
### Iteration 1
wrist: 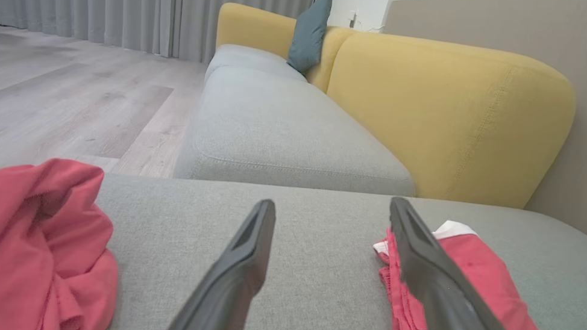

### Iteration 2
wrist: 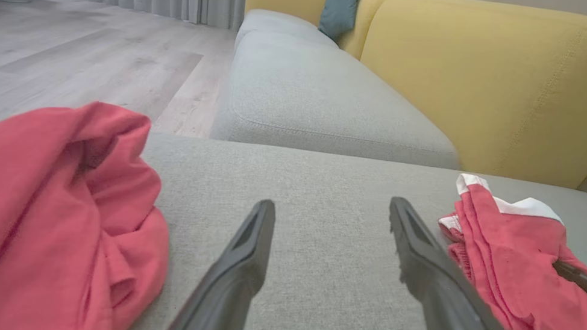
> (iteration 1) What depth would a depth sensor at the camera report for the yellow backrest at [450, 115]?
0.694 metres.
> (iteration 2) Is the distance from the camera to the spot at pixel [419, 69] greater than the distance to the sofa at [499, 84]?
Yes.
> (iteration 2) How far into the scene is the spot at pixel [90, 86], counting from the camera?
1.388 metres.
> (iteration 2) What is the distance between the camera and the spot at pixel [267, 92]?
0.645 metres.
